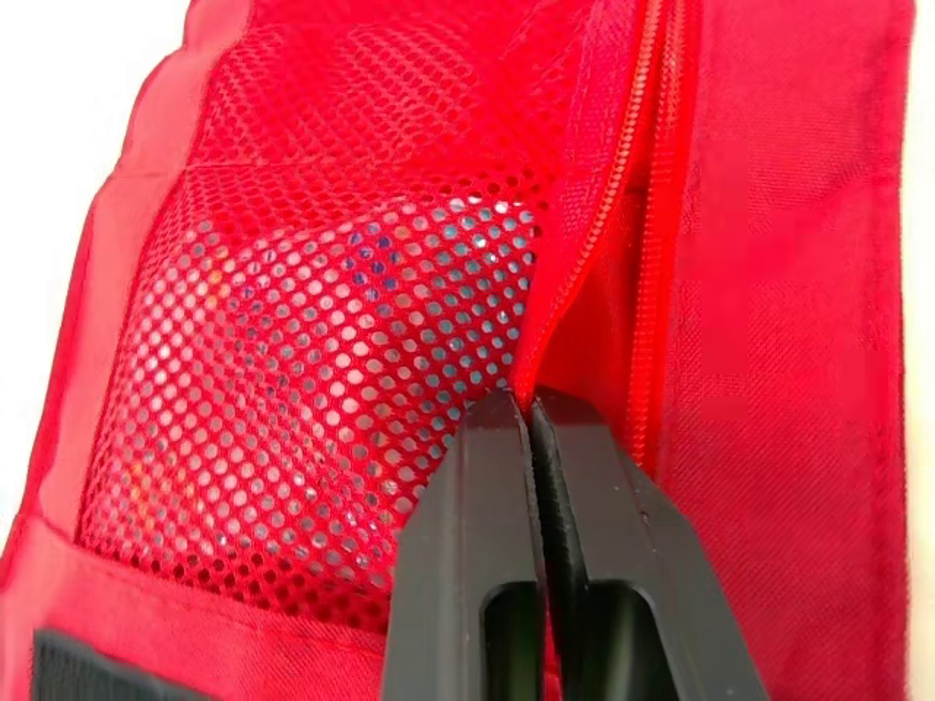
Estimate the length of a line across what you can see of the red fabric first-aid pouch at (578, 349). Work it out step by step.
Actual span ≈ 18.2 cm
Edges: (57, 349), (900, 349)
Span in pixels = 900 - 57 = 843 px
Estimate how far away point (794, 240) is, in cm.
10.3
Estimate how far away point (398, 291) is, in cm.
10.6
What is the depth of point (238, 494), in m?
0.104
